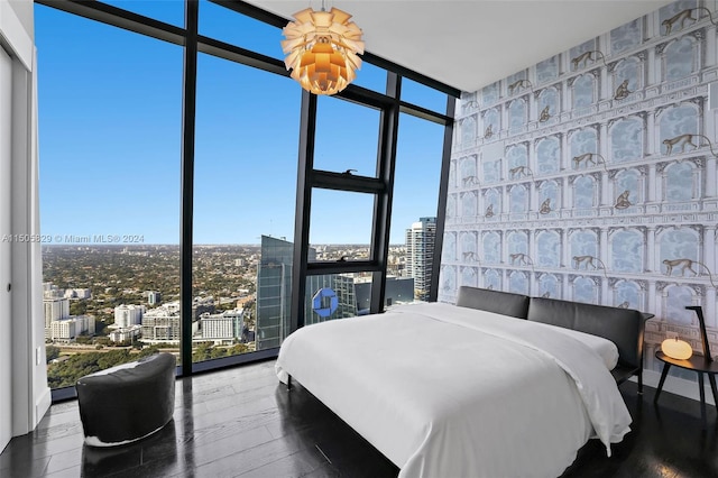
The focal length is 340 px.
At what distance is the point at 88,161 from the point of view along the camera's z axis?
98.4 inches

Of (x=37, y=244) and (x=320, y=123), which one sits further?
(x=320, y=123)

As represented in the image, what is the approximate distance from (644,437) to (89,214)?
3.97m

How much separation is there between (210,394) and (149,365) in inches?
23.8

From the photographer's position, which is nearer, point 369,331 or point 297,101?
point 369,331

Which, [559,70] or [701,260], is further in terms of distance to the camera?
[559,70]

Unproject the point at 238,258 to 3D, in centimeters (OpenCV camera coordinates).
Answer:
(-114, 19, 322)

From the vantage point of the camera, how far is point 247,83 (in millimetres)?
3180

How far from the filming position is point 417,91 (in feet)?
13.3

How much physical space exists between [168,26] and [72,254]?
1828 mm

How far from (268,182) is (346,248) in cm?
112

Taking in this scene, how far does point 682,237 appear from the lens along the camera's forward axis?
2.57 m

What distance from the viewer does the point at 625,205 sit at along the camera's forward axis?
2871 mm

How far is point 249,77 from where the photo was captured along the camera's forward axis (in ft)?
10.5

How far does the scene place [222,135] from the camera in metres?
3.07

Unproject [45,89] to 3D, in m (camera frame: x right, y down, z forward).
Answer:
(-2.14, -1.02, 2.33)

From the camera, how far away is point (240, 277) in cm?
323

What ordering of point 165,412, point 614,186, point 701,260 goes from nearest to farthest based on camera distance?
point 165,412
point 701,260
point 614,186

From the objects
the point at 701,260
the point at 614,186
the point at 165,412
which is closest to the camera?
the point at 165,412

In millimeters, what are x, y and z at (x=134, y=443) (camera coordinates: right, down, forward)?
(-1283, 1168, 1948)

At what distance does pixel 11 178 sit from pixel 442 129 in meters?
4.12

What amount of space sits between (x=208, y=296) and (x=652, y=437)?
11.0 ft

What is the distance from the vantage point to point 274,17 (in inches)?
116
